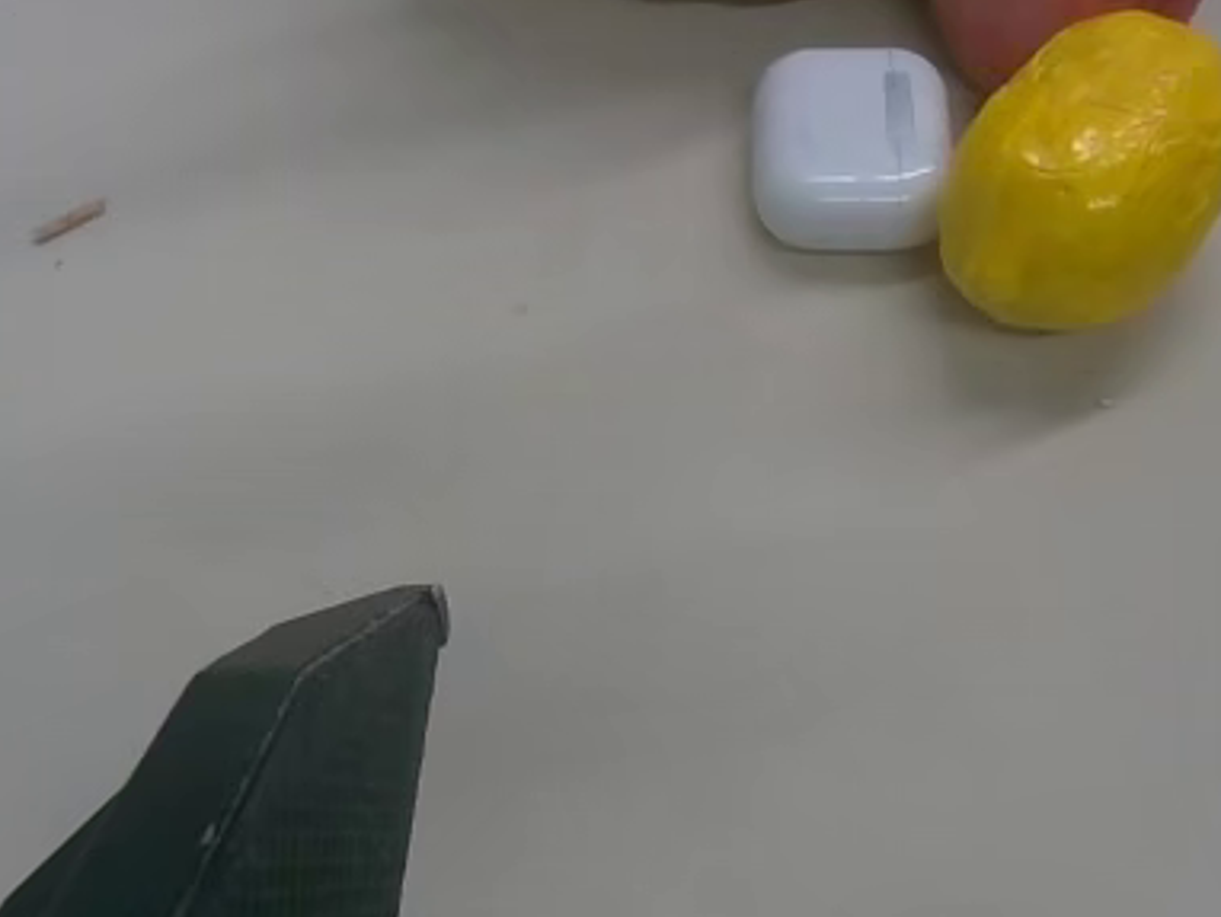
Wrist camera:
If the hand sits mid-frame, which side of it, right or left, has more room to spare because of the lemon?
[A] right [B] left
[B] left
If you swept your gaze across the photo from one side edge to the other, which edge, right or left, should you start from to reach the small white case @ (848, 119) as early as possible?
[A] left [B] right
[B] right
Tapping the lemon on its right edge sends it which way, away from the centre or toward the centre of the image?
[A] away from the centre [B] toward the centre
[B] toward the centre
